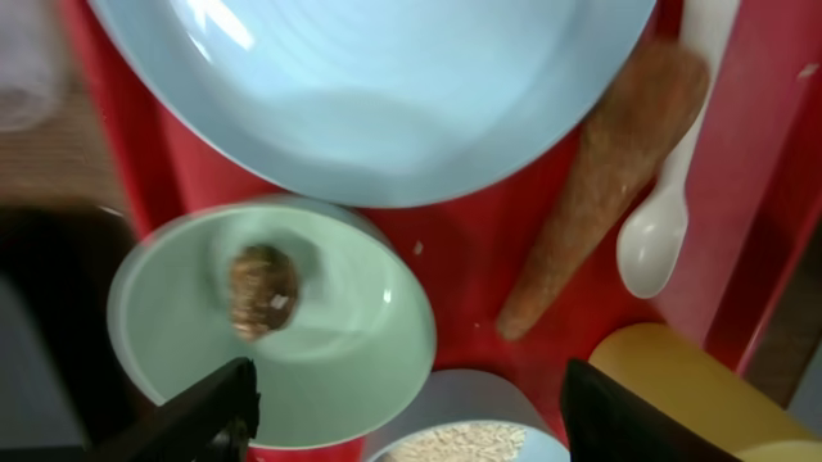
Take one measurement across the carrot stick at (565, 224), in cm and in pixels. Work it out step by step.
Real size ≈ 13.7 cm
Edge pixels: (495, 324), (689, 50)
Size in pixels = sqrt((689 - 495)^2 + (324 - 50)^2) = 336 px
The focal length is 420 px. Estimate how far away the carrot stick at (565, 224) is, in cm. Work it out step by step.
Distance = focal length * real size / size in pixels = 420 * 13.7 / 336 = 17.1 cm
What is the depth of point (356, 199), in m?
0.159
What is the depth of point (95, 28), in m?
0.137
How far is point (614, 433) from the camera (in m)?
0.072
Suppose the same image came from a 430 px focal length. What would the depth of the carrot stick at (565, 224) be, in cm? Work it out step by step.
Distance = focal length * real size / size in pixels = 430 * 13.7 / 336 = 17.5 cm
